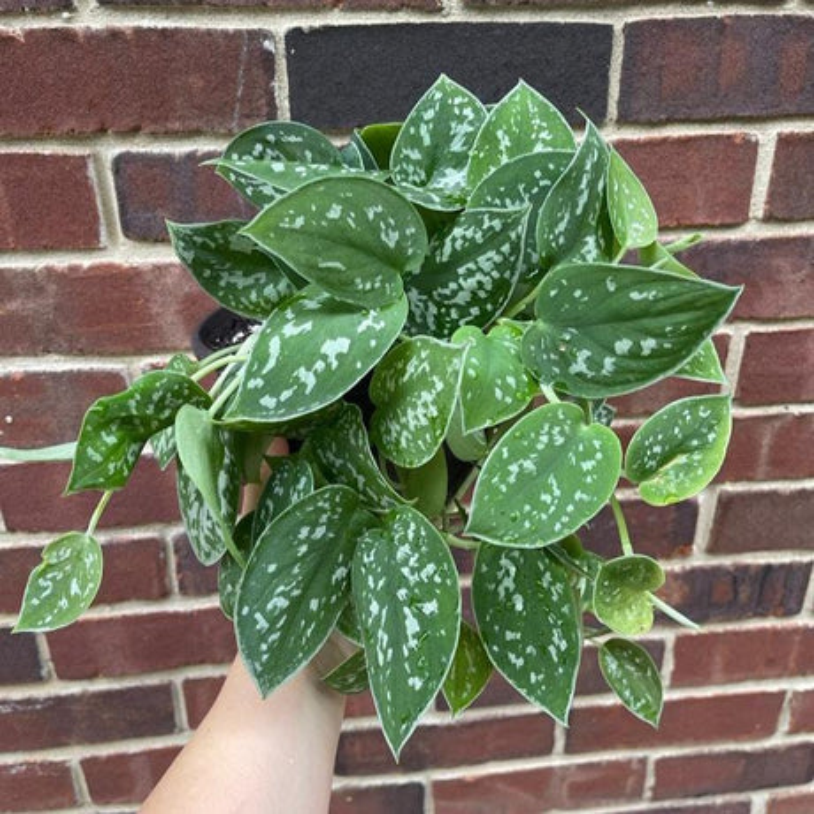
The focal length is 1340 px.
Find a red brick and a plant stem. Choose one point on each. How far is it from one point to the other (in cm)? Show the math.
Red brick: pixel (676, 722), depth ≈ 112.4 cm
Plant stem: pixel (622, 526), depth ≈ 67.3 cm
Offset in the image plane ≈ 23.7 cm
Depth offset = 112.4 − 67.3 = 45.1 cm
Distance = √(offset in the image plane² + depth offset²) = √(23.7² + 45.1²) = 50.9 cm
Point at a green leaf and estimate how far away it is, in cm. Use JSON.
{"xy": [406, 616], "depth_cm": 60.4}
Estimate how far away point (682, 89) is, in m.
0.882
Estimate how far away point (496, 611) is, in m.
0.645
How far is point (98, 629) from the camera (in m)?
1.025
